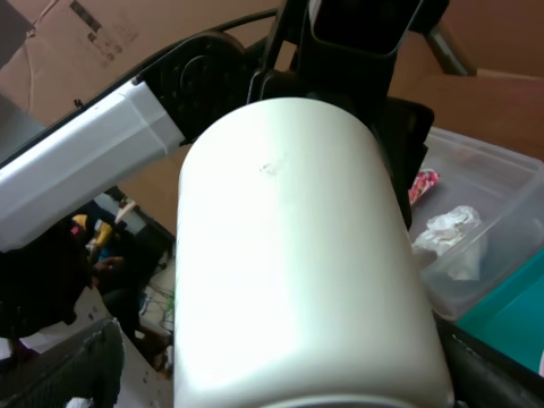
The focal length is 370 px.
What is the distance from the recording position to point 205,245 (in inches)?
3.47

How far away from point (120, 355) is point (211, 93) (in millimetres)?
182

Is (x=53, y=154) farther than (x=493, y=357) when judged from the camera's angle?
Yes

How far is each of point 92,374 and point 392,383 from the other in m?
0.06

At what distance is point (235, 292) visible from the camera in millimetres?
76

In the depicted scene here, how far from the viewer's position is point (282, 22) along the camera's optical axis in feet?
0.77

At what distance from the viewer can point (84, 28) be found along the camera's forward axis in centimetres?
74.8

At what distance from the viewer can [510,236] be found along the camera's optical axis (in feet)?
1.31

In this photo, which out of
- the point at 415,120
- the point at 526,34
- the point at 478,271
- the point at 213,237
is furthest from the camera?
the point at 526,34

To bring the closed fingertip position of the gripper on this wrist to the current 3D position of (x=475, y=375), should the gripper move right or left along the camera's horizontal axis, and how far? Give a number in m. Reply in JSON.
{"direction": "right", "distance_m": 0.040}

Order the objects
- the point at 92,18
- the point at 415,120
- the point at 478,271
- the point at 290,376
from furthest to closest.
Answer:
the point at 92,18, the point at 478,271, the point at 415,120, the point at 290,376

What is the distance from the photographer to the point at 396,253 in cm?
8.8

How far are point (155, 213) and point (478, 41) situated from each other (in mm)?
806

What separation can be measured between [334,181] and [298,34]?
0.18 meters

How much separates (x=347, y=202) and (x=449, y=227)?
1.469 ft

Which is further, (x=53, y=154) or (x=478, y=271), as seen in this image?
(x=478, y=271)

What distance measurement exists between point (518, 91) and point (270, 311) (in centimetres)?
77.0

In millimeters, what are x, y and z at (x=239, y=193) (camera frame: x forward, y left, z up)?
(92, 8, 3)

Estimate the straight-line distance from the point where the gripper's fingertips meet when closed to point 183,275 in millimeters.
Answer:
28

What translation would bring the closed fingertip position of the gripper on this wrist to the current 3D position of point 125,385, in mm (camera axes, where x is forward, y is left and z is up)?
(286, 153, -155)

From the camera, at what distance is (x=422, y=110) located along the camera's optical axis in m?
0.19

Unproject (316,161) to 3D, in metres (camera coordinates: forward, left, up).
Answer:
(0.095, -0.012, 0.011)

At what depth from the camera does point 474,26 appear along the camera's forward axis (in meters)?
0.69

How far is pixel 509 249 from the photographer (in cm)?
41.2

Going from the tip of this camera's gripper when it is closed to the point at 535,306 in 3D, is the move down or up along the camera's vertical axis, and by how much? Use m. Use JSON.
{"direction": "down", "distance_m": 0.075}

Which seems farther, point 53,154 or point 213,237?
point 53,154

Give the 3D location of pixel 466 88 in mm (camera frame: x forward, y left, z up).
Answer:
(779, -415, 246)
